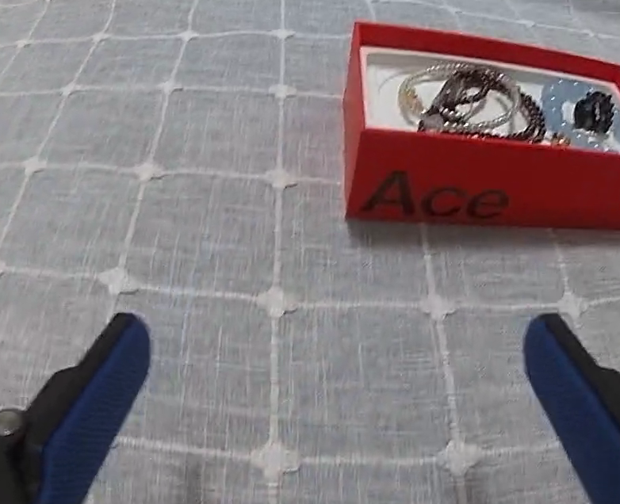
[request] What depth does the camera see the point at 239,65 at (cm)? No need to be exact. Write numbers in words.
[reply] Thirty centimetres.
[request] How far would I have to move to get from the point at 235,336 to the point at 59,124 in a straight line (cm)? No need to be exact. Write numbers in words.
[reply] Eighteen centimetres.
[request] Which lies at a shorter distance from the camera: the point at 183,463 or the red box at 503,193?
[reply] The point at 183,463.
